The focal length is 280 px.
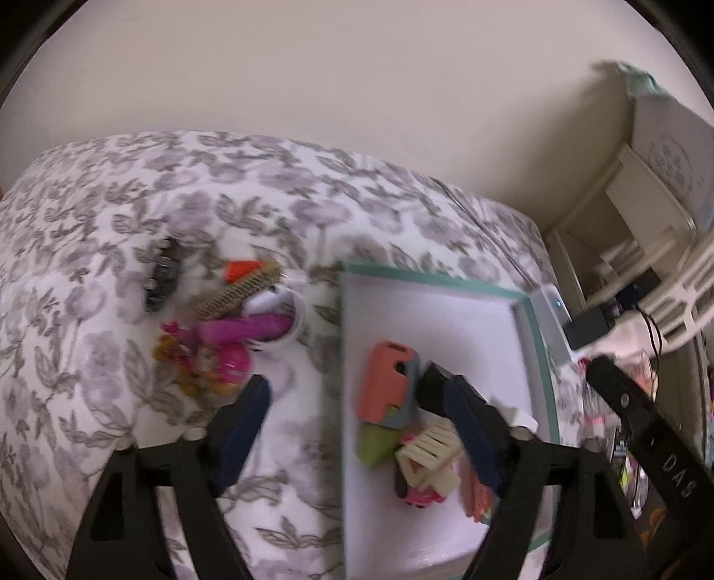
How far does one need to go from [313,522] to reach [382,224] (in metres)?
0.312

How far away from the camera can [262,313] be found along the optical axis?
209 mm

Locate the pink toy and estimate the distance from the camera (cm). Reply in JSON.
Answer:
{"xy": [214, 362], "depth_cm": 16.8}

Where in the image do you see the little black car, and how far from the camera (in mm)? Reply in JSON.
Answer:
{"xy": [162, 272], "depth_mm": 191}

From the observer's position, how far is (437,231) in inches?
13.26

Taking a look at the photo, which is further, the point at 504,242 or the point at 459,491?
the point at 504,242

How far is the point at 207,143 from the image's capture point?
0.325 meters

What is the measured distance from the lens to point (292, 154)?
34.7 cm

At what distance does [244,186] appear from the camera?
29.5 cm

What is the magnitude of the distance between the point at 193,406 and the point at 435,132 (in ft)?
1.549

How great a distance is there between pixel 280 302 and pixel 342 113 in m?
0.322

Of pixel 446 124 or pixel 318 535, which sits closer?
pixel 318 535

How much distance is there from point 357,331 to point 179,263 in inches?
6.88

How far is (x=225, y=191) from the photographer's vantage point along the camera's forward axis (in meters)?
0.284

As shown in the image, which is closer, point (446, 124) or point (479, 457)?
point (479, 457)

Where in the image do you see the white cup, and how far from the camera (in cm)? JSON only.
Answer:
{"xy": [286, 319], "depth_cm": 21.8}

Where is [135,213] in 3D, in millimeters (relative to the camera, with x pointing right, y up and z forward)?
(-266, 113, 238)

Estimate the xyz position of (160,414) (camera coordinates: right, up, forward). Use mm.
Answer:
(-154, -85, 164)

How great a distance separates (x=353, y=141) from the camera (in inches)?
15.10

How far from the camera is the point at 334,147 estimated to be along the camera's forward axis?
38.0 cm
